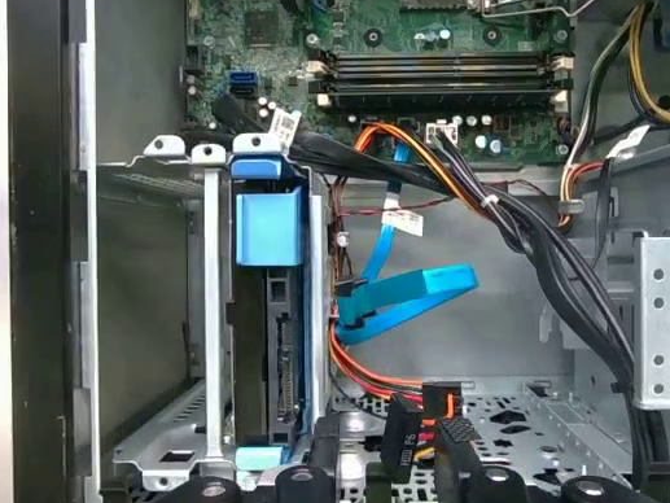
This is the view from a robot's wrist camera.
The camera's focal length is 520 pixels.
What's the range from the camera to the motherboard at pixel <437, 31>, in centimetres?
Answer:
31.9 cm
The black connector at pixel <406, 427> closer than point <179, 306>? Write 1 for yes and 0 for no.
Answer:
1
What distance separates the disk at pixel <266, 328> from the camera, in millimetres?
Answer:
194 mm
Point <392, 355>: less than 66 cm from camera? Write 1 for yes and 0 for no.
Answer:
1
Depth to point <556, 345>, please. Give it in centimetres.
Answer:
33.5 cm
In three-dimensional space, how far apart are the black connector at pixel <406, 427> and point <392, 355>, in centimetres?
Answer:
17.9 cm
